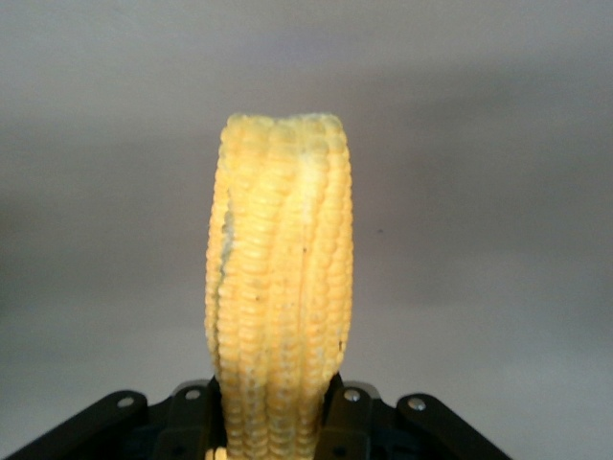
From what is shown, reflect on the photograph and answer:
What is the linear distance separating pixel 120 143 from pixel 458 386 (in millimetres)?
360

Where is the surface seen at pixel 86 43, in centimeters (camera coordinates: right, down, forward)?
(-13.6, -11.5, 22.5)

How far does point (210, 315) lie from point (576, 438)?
459mm

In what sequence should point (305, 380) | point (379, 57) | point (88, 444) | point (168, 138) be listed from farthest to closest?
point (168, 138) > point (379, 57) > point (305, 380) > point (88, 444)

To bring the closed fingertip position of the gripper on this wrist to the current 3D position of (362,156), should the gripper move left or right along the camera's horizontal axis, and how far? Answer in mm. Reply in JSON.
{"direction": "right", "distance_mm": 48}

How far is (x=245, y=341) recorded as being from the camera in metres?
0.11

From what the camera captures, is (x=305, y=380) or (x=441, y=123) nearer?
(x=305, y=380)

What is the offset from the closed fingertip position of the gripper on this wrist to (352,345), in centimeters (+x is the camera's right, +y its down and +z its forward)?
(5.0, 4.3, 16.9)

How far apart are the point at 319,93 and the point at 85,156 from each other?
16.8 centimetres

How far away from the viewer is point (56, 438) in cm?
9.3

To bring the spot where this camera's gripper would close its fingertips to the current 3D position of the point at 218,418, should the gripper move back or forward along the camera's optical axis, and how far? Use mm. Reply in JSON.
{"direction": "back", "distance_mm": 42}

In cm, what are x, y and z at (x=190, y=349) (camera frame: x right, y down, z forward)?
(-10.9, 10.8, 33.8)

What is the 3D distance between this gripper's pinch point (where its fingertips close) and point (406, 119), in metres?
0.17

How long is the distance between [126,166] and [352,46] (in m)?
0.17

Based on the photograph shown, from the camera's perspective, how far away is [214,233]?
0.11 meters

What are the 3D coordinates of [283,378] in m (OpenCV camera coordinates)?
(-0.008, 0.044, 0.111)

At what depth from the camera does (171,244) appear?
289 mm

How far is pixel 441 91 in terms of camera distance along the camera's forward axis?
0.769ft

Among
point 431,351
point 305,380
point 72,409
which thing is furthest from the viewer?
point 72,409

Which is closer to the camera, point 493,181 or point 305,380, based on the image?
point 305,380

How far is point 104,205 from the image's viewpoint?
0.27 meters

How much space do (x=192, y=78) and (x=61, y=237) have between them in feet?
0.54

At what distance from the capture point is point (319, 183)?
4.32 inches

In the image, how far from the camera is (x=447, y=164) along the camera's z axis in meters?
0.26

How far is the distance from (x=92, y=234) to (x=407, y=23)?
0.876 feet

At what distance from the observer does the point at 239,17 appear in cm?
21.8

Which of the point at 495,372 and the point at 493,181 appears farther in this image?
the point at 495,372
